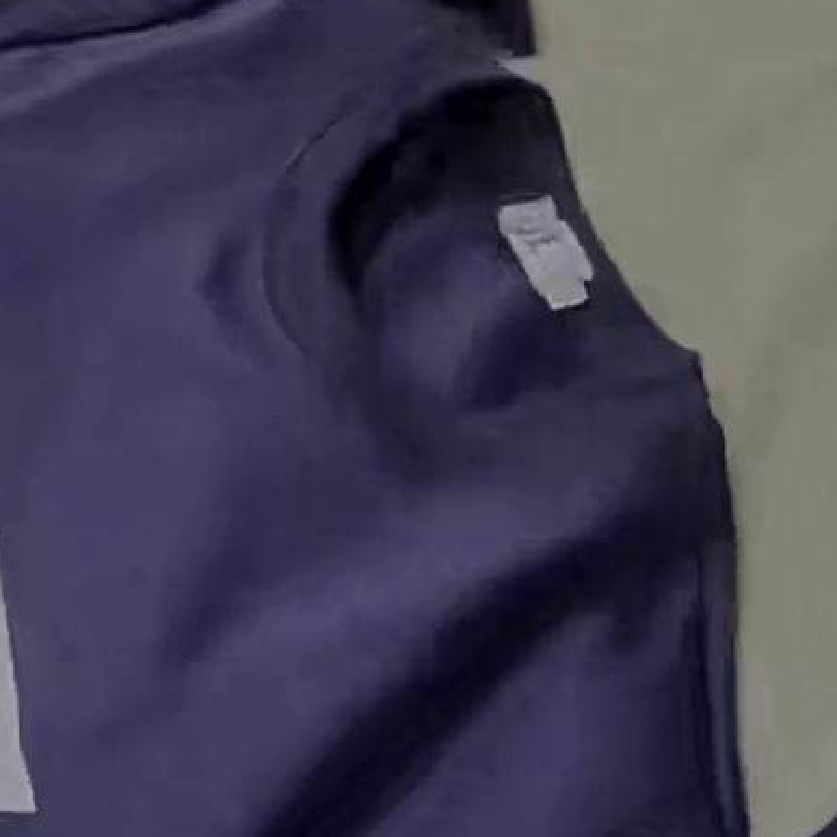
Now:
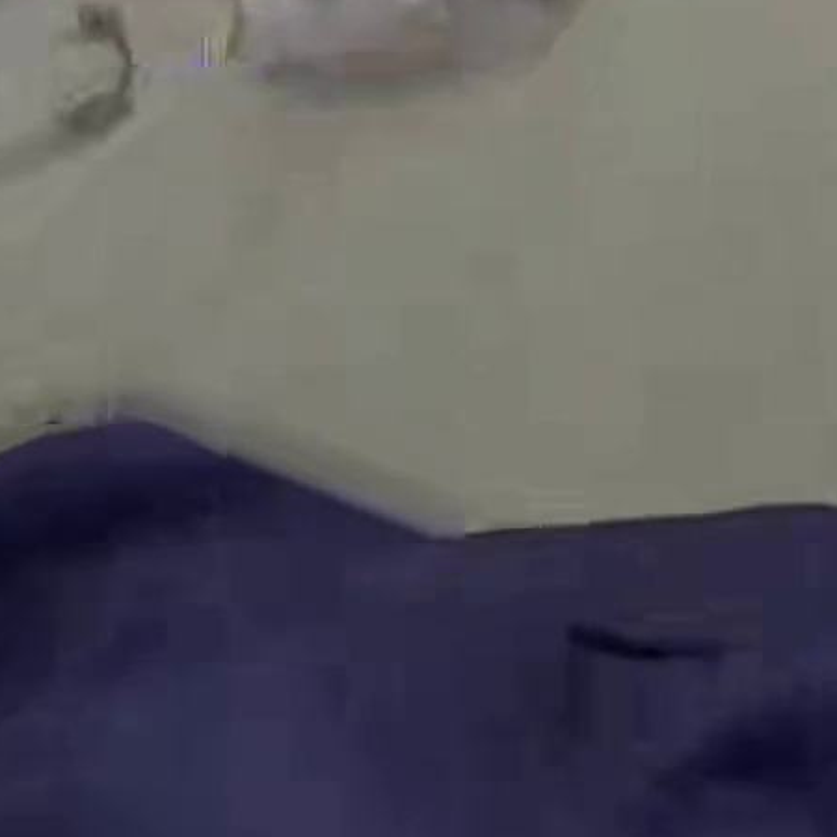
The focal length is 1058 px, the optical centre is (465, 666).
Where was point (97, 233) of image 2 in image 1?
out of view
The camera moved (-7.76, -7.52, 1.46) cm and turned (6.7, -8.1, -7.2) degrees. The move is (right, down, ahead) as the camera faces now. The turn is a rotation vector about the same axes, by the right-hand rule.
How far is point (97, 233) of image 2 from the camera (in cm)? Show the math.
Same point in image 1: out of view, so can't triangulate
Depth by eye: about 53.0 cm
